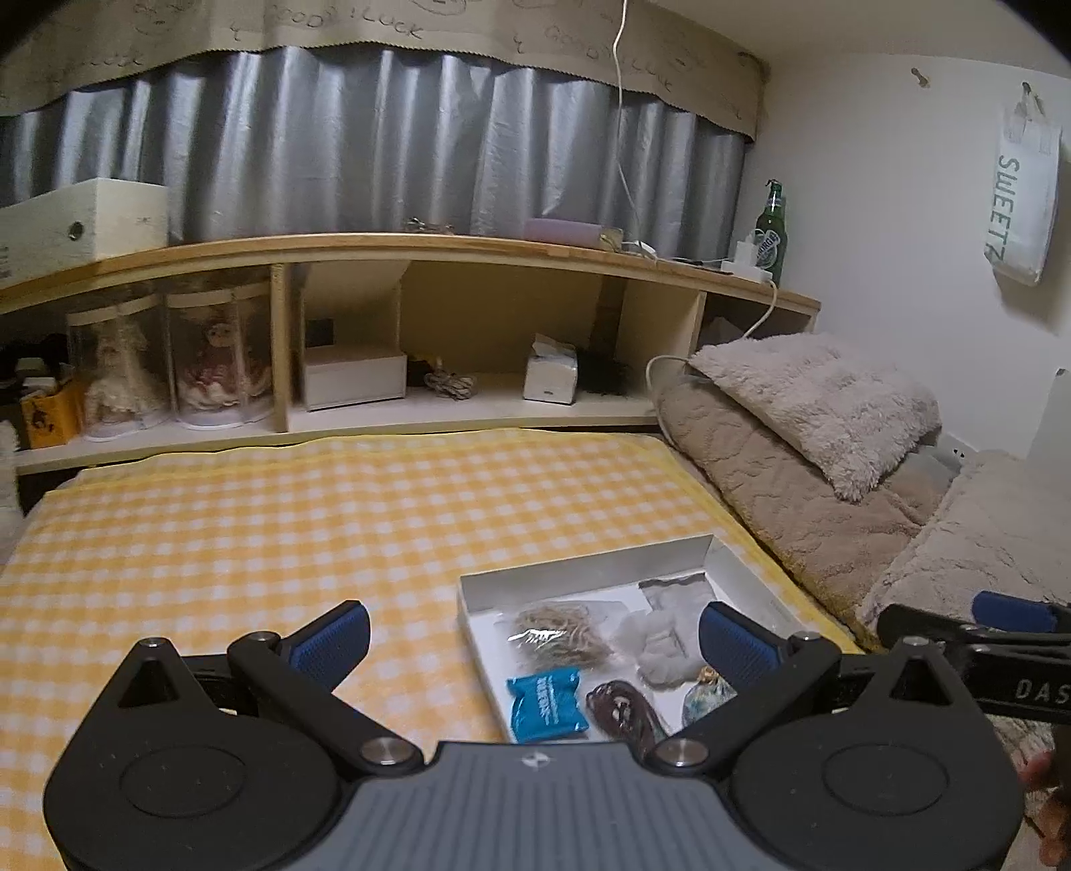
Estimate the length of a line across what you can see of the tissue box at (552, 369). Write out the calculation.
True size: about 9.1 cm
Edge pixels: (526, 366), (577, 373)
Size in pixels = sqrt((577 - 526)^2 + (373 - 366)^2) = 51 px
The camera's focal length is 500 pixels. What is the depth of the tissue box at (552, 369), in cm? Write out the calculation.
Depth = focal length * true size / size in pixels = 500 * 9.1 / 51 = 89.2 cm
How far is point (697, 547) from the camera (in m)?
0.573
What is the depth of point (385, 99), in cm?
69.8
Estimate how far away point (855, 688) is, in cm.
7.9
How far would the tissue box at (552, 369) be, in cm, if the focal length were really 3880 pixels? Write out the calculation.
Depth = focal length * true size / size in pixels = 3880 * 9.1 / 51 = 692.3 cm
